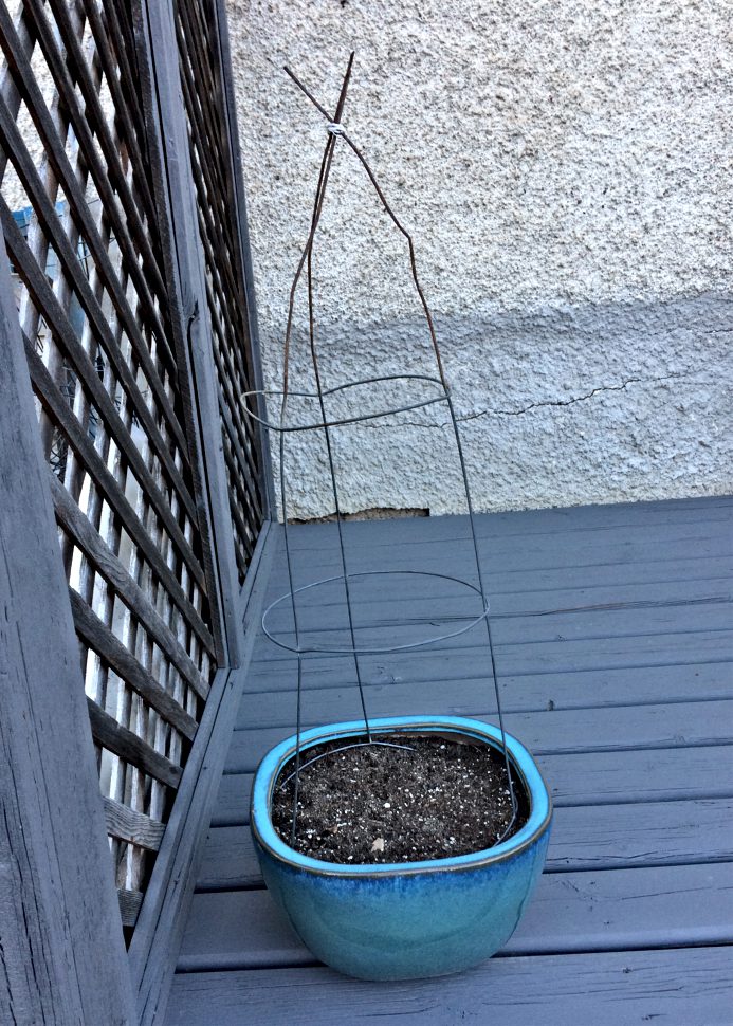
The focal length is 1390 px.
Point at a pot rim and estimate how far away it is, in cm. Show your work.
Pixel: (398, 868)
Edges: (252, 803), (548, 792)
Apparent span = sqrt((548 - 252)**2 + (803 - 792)**2) = 296 px
True span ~ 36.6 cm
Depth = focal length * true span / apparent span = 1390 * 36.6 / 296 = 171.9 cm
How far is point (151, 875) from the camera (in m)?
1.832
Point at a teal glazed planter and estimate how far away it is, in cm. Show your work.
Pixel: (405, 892)
Edges: (268, 885), (543, 864)
Apparent span = sqrt((543 - 268)**2 + (885 - 864)**2) = 276 px
True span ~ 32.1 cm
Depth = focal length * true span / apparent span = 1390 * 32.1 / 276 = 161.7 cm
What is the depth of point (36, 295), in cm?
161.1
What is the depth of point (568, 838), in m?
1.951
